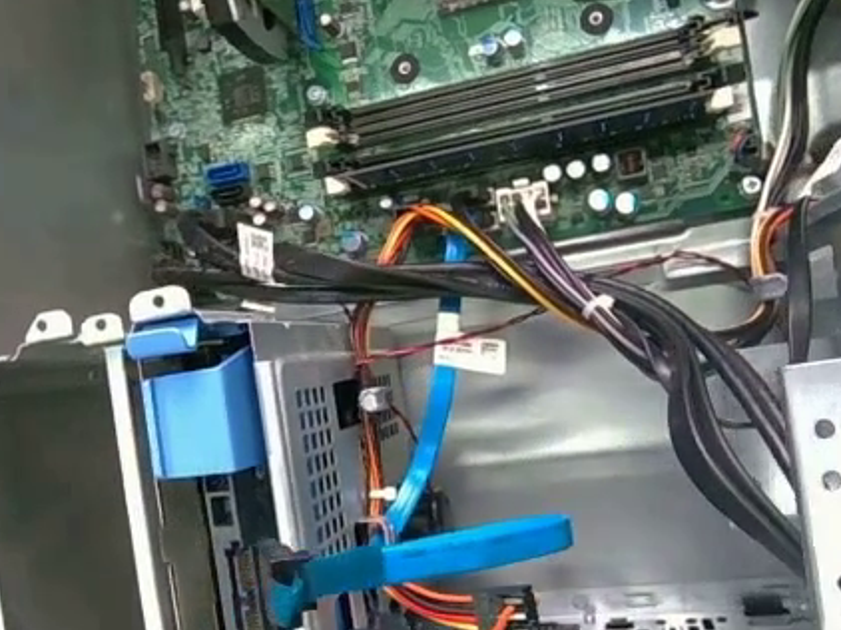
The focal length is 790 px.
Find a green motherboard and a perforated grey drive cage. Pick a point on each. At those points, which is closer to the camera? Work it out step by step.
Green motherboard: pixel (441, 54), depth ≈ 31.7 cm
Perforated grey drive cage: pixel (303, 363), depth ≈ 23.0 cm
Comparison: 23.0 < 31.7
Answer: perforated grey drive cage
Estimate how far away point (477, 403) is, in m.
0.335
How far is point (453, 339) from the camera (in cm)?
27.0
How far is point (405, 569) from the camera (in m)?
0.171
